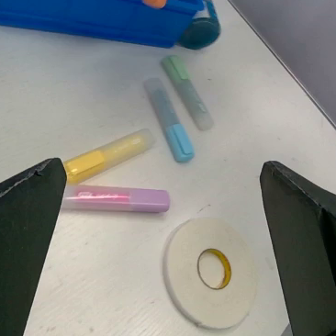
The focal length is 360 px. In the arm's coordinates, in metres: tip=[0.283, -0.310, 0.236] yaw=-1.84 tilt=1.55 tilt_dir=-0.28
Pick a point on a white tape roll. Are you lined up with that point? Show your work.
White tape roll: pixel (211, 271)
Spot straight below the gripper: (46, 287)
Gap right in the picture ≈ 0.164 m
Gap up in the picture ≈ 0.035 m
Picture right, in the arm's axes = (cos(yaw), sin(yaw)) = (cos(-1.84), sin(-1.84)) = (-0.266, -0.964)
Picture up, in the arm's axes = (-sin(yaw), cos(yaw)) = (0.964, -0.266)
Move = gap right × picture right + gap up × picture up = 0.164 × (-0.266, -0.964) + 0.035 × (0.964, -0.266) = (-0.010, -0.167) m
Target = tip + move = (0.283, -0.310) + (-0.010, -0.167) = (0.273, -0.477) m
Length of the move = √((-0.010)² + (-0.167)²) = 0.167 m
Lined up (within 0.02 m)? 0.167 ≥ 0.02, so no
